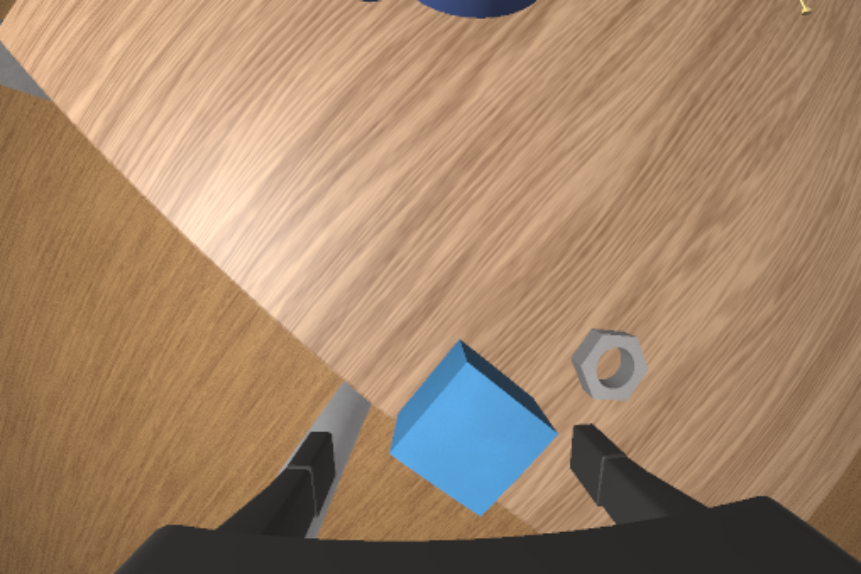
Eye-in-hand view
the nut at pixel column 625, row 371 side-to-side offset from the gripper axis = right by 0.09 m
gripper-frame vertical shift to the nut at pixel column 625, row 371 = up by 0.02 m
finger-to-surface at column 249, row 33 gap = 0.24 m
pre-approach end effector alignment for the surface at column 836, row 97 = right by 0.28 m and up by 0.21 m
